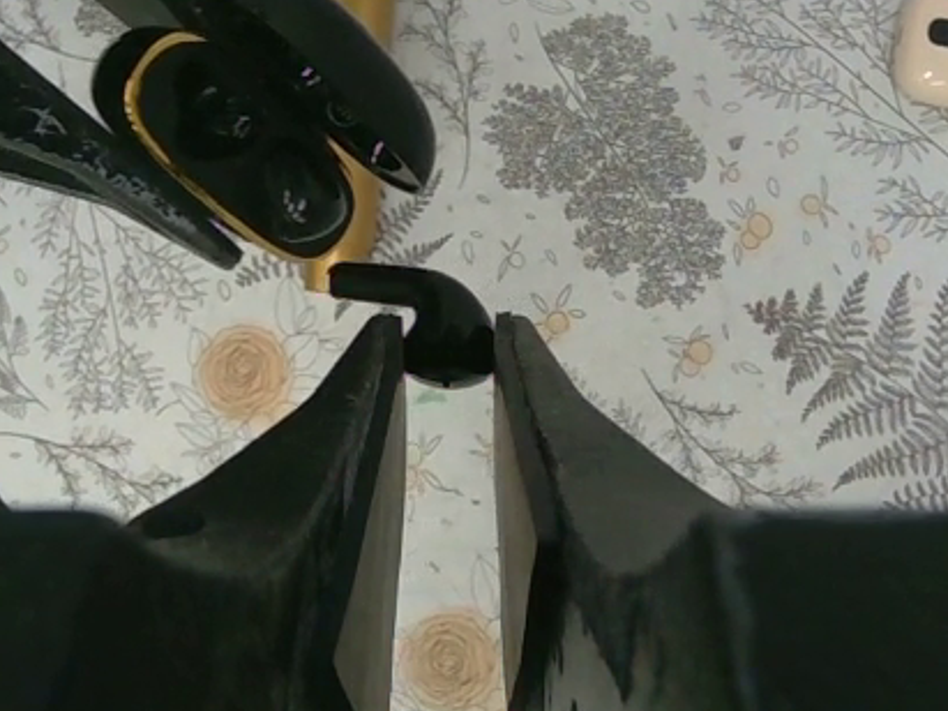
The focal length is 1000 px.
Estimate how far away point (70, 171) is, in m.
0.18
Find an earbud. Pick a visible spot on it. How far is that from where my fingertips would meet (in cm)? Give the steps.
Where the fingertips would meet: pixel (449, 339), depth ≈ 14.9 cm
Earbud: pixel (448, 338), depth ≈ 14.6 cm
Ahead = object depth - fingertip depth = 14.6 - 14.9 = -0.3 cm
Right of the fingertips ≈ 0.0 cm
Down from the fingertips ≈ -0.1 cm
Distance = √(ahead² + right² + down²) = √((-0.3)² + 0.0² + (-0.1)²) = 0.3 cm
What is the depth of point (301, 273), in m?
0.43
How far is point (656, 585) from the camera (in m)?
0.04
